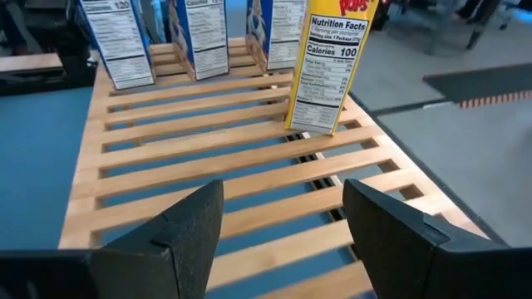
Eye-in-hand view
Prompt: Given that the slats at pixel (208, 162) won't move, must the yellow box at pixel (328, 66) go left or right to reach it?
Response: left

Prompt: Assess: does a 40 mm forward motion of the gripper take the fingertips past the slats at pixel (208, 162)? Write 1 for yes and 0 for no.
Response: 0

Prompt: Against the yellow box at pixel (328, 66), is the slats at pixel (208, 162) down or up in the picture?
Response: down

